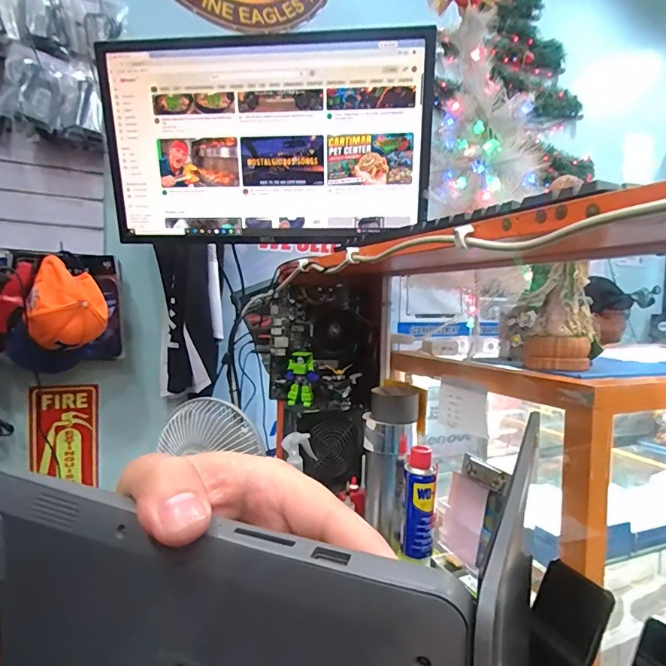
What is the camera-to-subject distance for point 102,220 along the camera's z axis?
4.219 ft

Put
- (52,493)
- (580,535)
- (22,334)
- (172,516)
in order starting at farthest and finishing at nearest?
(22,334) → (580,535) → (52,493) → (172,516)

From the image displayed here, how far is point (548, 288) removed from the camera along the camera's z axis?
2.044 ft

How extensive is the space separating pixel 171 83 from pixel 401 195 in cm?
44.9

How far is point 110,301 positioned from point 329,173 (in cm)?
75.8

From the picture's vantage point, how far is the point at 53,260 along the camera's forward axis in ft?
3.533

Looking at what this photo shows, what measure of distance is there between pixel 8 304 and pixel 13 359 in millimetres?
156

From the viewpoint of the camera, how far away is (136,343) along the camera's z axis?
1.496 meters

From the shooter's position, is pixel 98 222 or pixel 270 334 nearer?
pixel 270 334

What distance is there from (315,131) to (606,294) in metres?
1.278

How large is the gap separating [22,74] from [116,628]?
4.201ft

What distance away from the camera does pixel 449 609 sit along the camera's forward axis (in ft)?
0.430

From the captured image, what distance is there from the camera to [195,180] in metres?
0.802

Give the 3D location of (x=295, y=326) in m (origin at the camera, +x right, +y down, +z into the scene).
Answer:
(-0.078, -0.013, 0.906)

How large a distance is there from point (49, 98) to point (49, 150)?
5.70 inches

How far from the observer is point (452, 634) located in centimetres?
13.0

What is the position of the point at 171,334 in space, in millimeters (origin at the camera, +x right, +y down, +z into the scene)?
(-465, 5, 1266)

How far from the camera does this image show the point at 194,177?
0.802 m

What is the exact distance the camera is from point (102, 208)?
1.279 metres

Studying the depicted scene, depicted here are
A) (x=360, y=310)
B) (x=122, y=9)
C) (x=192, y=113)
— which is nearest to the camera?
(x=192, y=113)

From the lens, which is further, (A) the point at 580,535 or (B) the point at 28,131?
(B) the point at 28,131

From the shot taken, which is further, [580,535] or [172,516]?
[580,535]

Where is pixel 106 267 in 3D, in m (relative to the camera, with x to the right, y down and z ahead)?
(-0.615, -0.176, 1.192)
